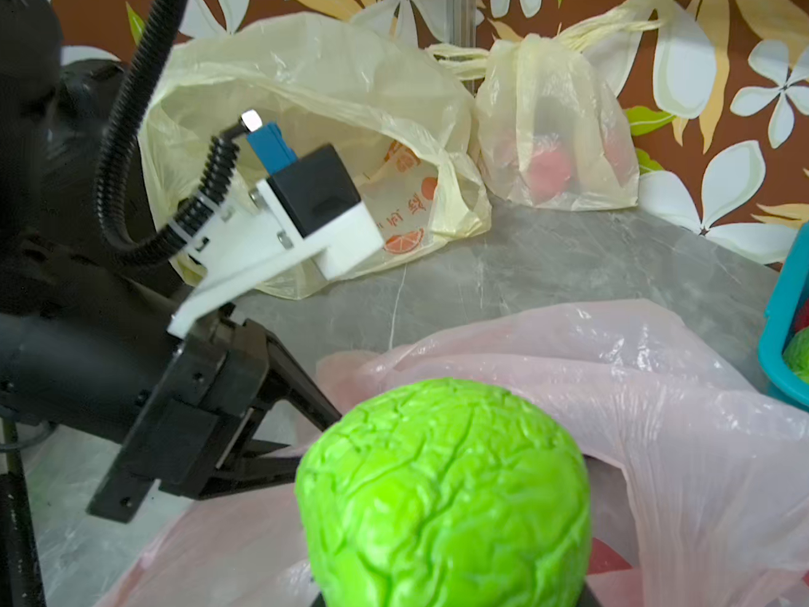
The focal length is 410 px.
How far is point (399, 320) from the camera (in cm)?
44.4
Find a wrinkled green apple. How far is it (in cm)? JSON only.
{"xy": [444, 537], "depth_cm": 6.6}
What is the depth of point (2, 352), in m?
0.133
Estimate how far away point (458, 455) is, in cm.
7.5
